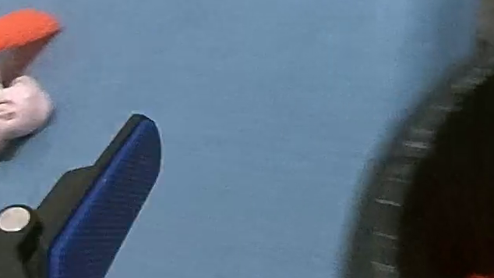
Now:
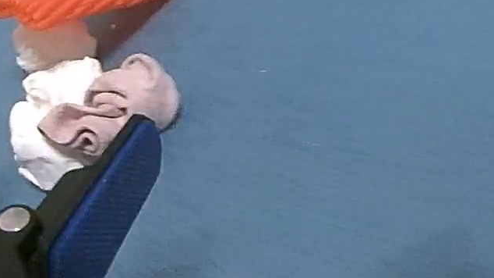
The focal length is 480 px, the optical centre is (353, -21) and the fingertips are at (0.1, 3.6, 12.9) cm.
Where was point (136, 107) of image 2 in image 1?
[20, 111]
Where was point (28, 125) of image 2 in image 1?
out of view
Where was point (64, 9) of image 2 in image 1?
out of view
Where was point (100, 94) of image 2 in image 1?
out of view
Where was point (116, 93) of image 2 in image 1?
[8, 103]
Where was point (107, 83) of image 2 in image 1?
[3, 97]
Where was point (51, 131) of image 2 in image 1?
out of view
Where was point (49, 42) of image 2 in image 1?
out of view
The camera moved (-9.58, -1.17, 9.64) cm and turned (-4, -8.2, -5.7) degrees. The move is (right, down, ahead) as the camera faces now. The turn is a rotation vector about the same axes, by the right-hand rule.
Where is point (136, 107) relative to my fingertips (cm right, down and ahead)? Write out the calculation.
Same point in image 1: (20, 111)
Lens distortion: too large to triangulate
Estimated depth ~ 21.4 cm
Right of the camera ~ -10.7 cm
Down from the camera ~ 6.3 cm
Offset = (right, down, depth) - fingertips = (-10.7, 6.3, 21.4) - (0.1, 3.6, 12.9) = (-10.8, 2.7, 8.5) cm
Between the fingers? no
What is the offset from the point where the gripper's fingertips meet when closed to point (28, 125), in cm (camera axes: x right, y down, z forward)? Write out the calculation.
Same point in image 1: out of view, so can't triangulate
Estimated depth ~ 19.4 cm
Right of the camera ~ -16.5 cm
Down from the camera ~ 7.4 cm
Offset = (right, down, depth) - fingertips = (-16.5, 7.4, 19.4) - (0.1, 3.6, 12.9) = (-16.6, 3.8, 6.5) cm
Between the fingers? no
